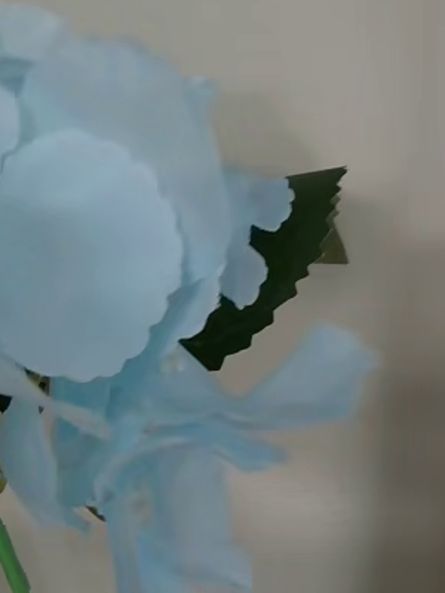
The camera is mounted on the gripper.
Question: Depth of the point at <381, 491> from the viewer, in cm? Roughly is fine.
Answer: approximately 18 centimetres

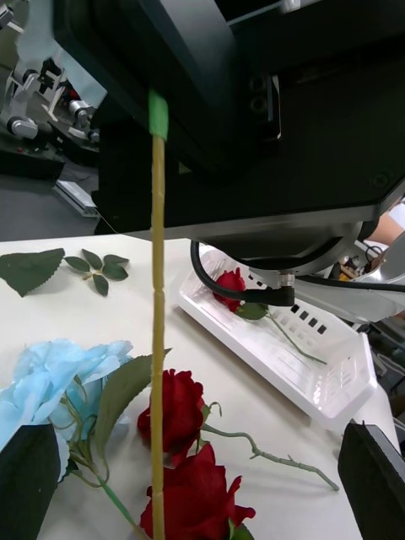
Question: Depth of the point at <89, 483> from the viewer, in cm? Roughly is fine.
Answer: approximately 28 centimetres

